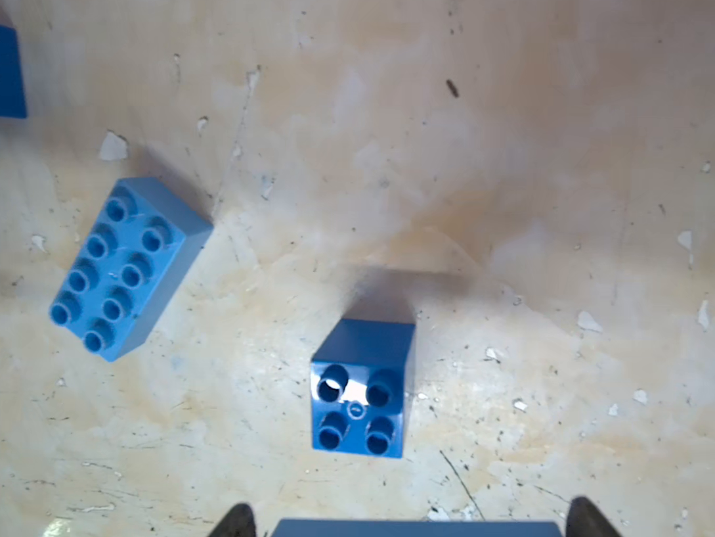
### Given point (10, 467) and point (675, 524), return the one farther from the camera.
point (10, 467)

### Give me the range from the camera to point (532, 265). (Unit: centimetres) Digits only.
16.1

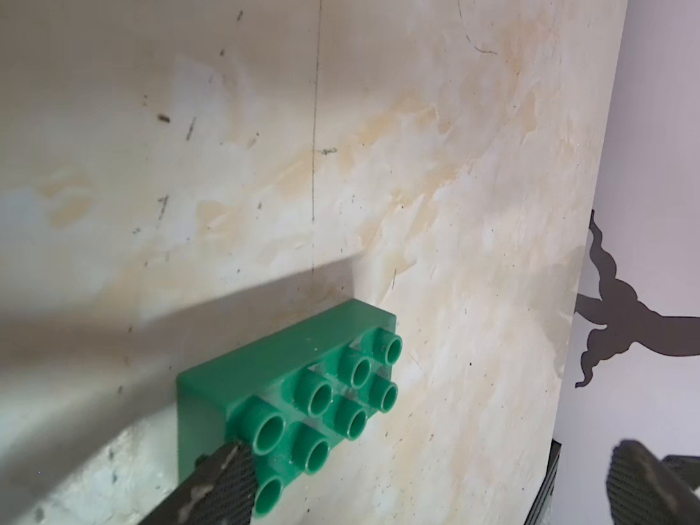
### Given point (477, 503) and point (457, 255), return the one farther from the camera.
point (477, 503)

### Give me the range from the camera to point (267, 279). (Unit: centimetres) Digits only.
12.4

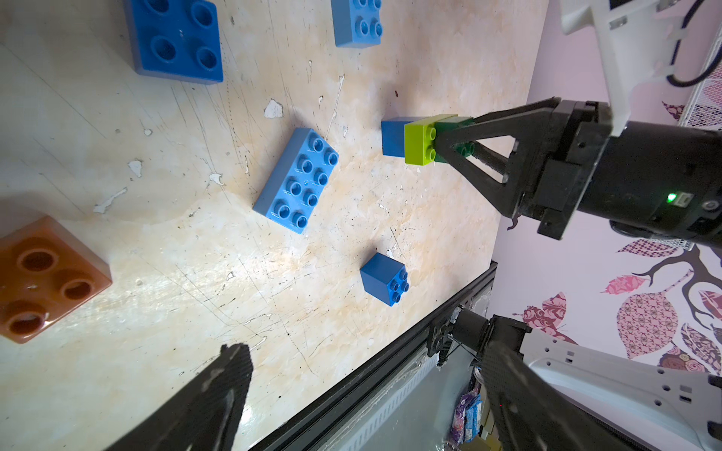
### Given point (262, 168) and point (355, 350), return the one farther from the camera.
point (355, 350)

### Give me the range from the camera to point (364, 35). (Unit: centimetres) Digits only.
18.0

